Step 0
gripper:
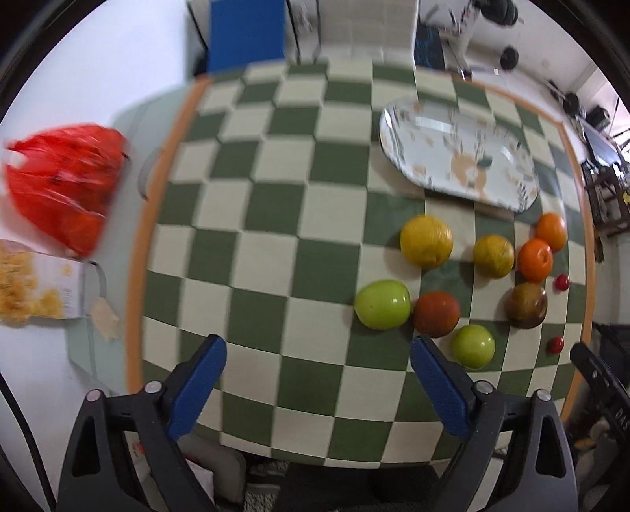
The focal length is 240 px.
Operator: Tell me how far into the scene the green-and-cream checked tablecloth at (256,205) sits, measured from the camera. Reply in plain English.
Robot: The range from the camera to the green-and-cream checked tablecloth at (256,205) is 11.8 in.
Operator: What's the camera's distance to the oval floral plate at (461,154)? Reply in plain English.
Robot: From the viewpoint of this photo, the oval floral plate at (461,154) is 10.8 in away.
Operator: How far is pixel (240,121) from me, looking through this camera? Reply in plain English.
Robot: Pixel (240,121) has a depth from the camera of 12.7 in.
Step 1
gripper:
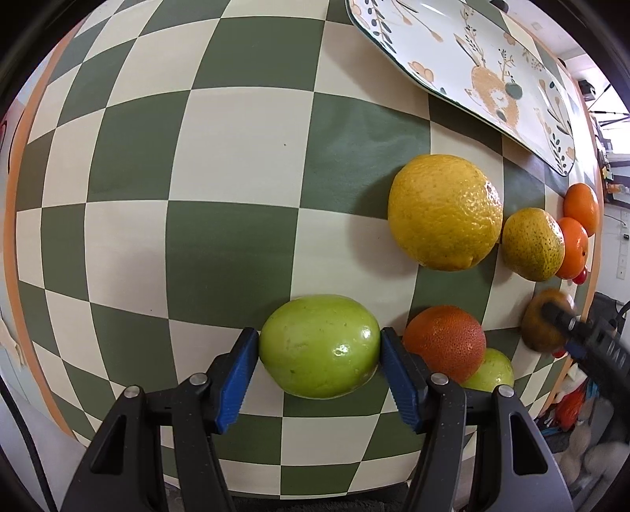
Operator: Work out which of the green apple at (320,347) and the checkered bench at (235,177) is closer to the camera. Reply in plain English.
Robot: Comparing the green apple at (320,347) with the checkered bench at (235,177), the nearer to the camera is the green apple.
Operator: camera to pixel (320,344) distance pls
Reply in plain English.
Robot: The estimated depth of pixel (320,344) from the camera is 4.0 in.
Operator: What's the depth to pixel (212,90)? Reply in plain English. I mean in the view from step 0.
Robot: The distance between the lens and pixel (212,90) is 13.5 in.
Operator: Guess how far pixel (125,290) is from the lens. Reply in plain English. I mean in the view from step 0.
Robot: The distance from the camera to pixel (125,290) is 12.3 in.
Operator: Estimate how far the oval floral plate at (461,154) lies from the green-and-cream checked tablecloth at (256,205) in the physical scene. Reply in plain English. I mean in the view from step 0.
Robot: In the real scene, the green-and-cream checked tablecloth at (256,205) and the oval floral plate at (461,154) are separated by 11.8 in, point to point.
